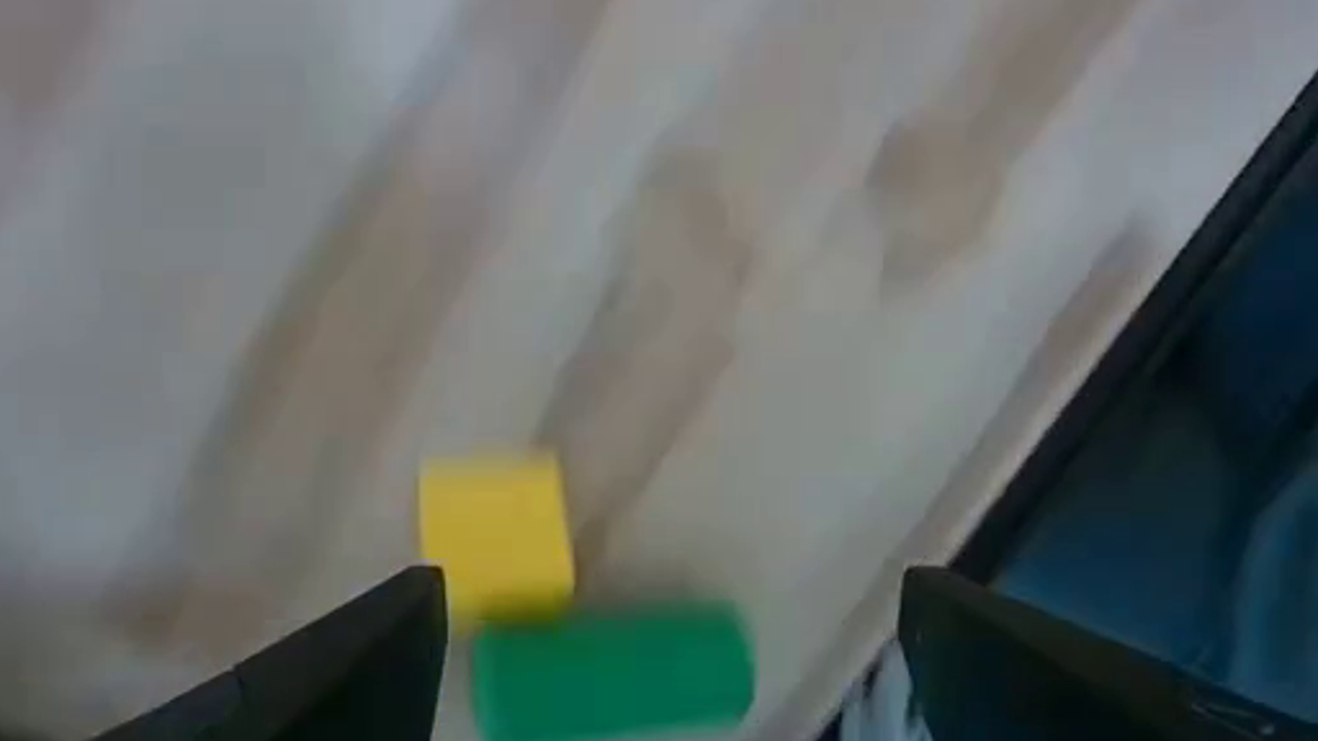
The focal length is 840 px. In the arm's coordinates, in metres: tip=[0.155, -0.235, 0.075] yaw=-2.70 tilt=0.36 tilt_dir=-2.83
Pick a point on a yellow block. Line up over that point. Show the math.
Yellow block: at (498, 533)
Spot straight below the gripper: (516, 405)
Offset right in the image ≈ -0.009 m
Offset up in the image ≈ -0.023 m
Image right, in the arm's axes = (cos(yaw), sin(yaw)) = (cos(-2.70), sin(-2.70)) = (-0.904, -0.427)
Image up, in the arm's axes = (-sin(yaw), cos(yaw)) = (0.427, -0.904)
Move = offset right · image right + offset up · image up = -0.009 · (-0.904, -0.427) + (-0.023) · (0.427, -0.904) = (-0.002, 0.025) m
Goal = tip + move = (0.155, -0.235) + (-0.002, 0.025) = (0.153, -0.210) m
Distance to move = √((-0.002)² + 0.025²) = 0.025 m
Already lined up (within 0.02 m)? 0.025 ≥ 0.02, so no
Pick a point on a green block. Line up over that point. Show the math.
Green block: at (611, 670)
Spot straight below the gripper: (516, 405)
Offset right in the image ≈ 0.011 m
Offset up in the image ≈ -0.053 m
Image right, in the arm's axes = (cos(yaw), sin(yaw)) = (cos(-2.70), sin(-2.70)) = (-0.904, -0.427)
Image up, in the arm's axes = (-sin(yaw), cos(yaw)) = (0.427, -0.904)
Move = offset right · image right + offset up · image up = 0.011 · (-0.904, -0.427) + (-0.053) · (0.427, -0.904) = (-0.033, 0.043) m
Goal = tip + move = (0.155, -0.235) + (-0.033, 0.043) = (0.122, -0.192) m
Distance to move = √((-0.033)² + 0.043²) = 0.054 m
Already lined up (within 0.02 m)? 0.054 ≥ 0.02, so no
